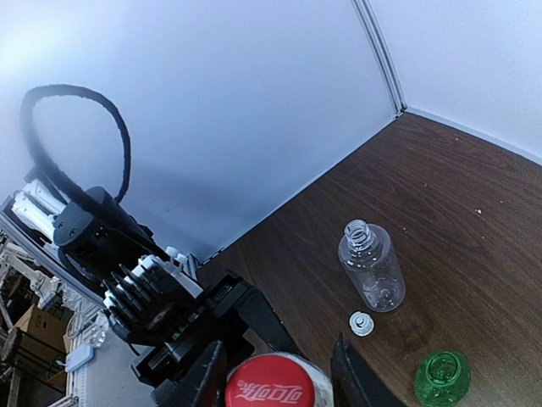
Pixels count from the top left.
Prompt: The white cap is how far from the camera?
Response: 37.6 cm

Prompt: Is the white cap to the gripper's left or to its right?
Response: Right

